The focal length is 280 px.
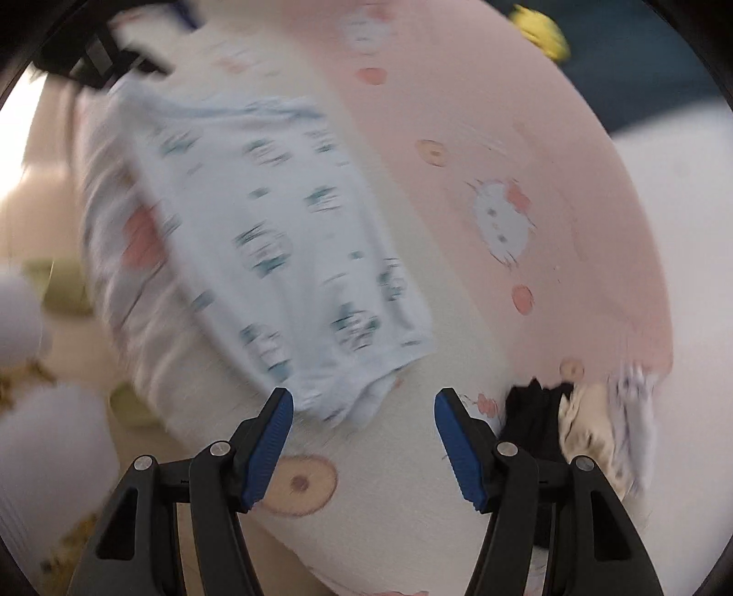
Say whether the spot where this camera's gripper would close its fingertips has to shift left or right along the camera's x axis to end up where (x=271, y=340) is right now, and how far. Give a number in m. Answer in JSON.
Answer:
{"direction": "left", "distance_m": 0.063}

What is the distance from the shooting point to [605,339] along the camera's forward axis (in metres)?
0.544

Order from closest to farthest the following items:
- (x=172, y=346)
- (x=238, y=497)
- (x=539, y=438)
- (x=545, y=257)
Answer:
(x=238, y=497)
(x=172, y=346)
(x=539, y=438)
(x=545, y=257)

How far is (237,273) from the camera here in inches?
6.91

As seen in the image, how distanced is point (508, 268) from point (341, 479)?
0.529 metres

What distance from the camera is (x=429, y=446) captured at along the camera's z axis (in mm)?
261

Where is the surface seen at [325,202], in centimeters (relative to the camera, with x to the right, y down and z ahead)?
(-3.6, -10.0, 23.3)

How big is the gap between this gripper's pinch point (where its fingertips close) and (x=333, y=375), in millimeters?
70

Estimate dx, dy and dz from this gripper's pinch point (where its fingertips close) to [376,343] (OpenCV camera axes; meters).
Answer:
(0.007, -0.014, 0.094)

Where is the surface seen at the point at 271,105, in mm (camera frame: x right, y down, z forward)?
(-100, -223, 223)

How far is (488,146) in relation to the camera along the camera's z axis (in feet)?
1.569

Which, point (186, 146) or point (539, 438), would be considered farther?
point (539, 438)

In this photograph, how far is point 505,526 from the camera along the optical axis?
0.044 meters

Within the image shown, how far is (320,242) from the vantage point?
22.1cm

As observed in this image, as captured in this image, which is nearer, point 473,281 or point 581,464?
point 581,464

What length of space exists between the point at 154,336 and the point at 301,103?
28.7cm

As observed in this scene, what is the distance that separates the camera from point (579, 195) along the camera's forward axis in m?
0.478

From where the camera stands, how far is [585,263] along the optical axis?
1.769 feet

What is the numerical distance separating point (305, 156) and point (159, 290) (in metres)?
0.179

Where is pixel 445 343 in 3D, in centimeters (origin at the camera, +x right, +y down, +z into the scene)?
(9.7, 3.3, 32.9)

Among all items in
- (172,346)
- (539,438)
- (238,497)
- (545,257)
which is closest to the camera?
(238,497)

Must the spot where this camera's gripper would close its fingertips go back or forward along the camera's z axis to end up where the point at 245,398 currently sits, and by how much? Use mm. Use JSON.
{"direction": "forward", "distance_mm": 39}

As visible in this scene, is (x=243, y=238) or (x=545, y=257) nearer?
(x=243, y=238)

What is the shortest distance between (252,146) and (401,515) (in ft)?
1.194

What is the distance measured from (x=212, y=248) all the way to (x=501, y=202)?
0.570 meters

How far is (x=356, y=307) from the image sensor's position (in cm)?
22.3

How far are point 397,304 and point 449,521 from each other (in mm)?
250
